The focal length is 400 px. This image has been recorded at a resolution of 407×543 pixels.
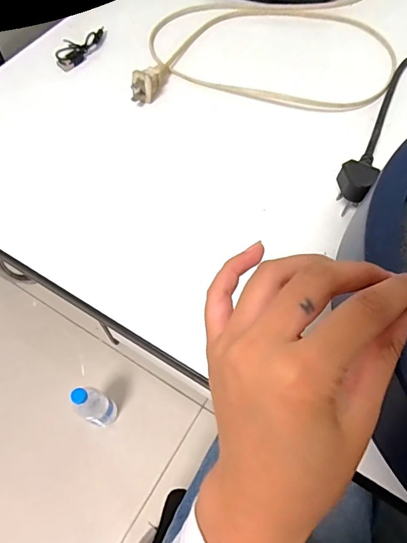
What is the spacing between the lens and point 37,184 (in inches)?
13.50

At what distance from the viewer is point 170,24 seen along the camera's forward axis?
439 millimetres

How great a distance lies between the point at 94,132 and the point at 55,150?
0.132 ft

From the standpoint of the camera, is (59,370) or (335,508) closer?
(335,508)

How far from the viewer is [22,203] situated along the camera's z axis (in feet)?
1.092

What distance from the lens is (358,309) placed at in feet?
0.486

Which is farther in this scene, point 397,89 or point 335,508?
point 397,89

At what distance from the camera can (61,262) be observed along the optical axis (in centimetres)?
31.1

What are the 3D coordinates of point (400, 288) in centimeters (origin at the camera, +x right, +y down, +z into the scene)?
(7.8, 0.7, 15.9)

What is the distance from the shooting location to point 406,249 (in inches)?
8.83

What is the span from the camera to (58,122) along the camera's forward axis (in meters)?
0.374

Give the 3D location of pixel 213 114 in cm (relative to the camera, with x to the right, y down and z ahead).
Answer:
(1.0, -15.1, 38.4)

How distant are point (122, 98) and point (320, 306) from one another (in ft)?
1.040

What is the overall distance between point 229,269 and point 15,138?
10.69 inches

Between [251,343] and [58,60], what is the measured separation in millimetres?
386

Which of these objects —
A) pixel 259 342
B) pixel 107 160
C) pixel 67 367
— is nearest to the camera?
pixel 259 342

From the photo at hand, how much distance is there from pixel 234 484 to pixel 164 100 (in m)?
0.342

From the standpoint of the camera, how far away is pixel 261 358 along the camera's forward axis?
151mm

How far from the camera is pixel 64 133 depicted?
37.0 cm

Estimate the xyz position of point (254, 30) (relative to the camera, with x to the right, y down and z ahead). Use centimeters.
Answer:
(5.8, -27.3, 45.2)

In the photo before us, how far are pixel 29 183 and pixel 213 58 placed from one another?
9.27 inches

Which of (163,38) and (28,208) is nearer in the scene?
(28,208)

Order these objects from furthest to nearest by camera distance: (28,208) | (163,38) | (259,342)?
1. (163,38)
2. (28,208)
3. (259,342)
